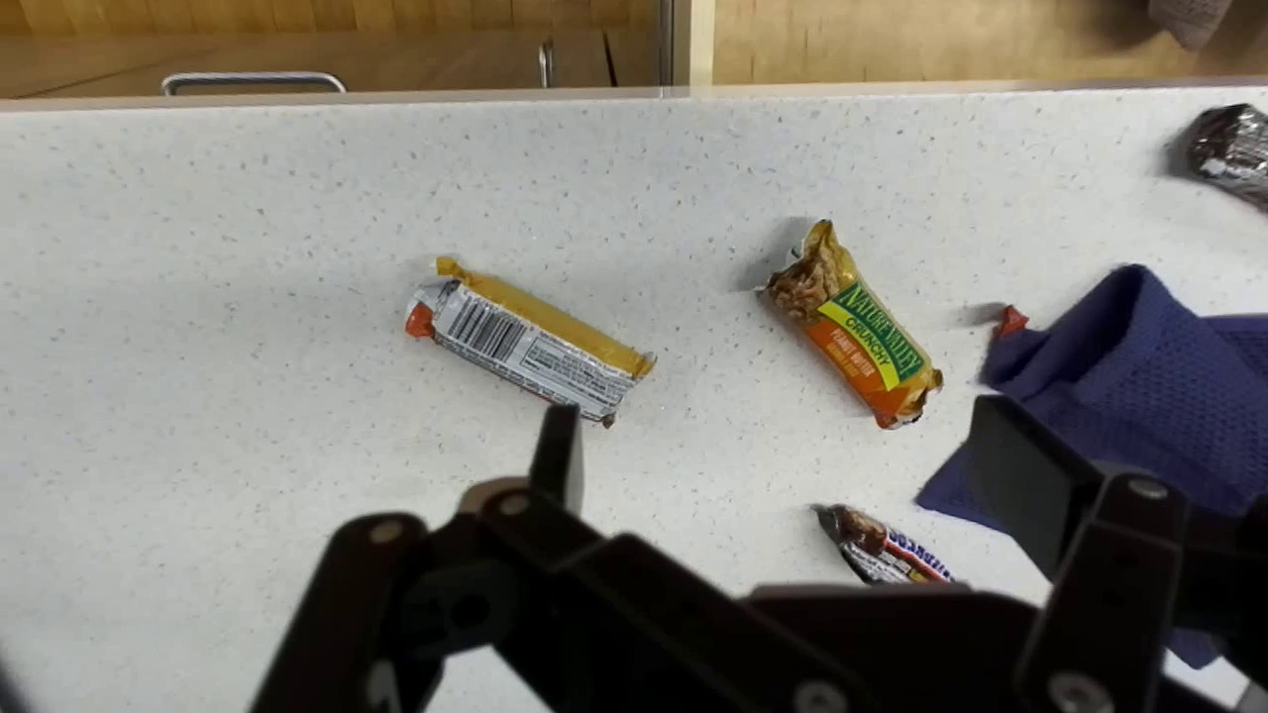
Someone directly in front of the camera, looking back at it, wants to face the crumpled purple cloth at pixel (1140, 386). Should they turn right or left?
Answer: left
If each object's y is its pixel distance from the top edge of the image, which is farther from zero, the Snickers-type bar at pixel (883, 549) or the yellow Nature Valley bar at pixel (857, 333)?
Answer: the Snickers-type bar
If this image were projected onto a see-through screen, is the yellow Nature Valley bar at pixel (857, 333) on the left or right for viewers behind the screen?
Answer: left
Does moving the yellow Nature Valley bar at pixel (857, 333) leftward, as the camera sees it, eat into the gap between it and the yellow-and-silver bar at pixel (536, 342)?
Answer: yes
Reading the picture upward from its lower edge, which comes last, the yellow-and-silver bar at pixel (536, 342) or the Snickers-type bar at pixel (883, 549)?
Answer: the yellow-and-silver bar
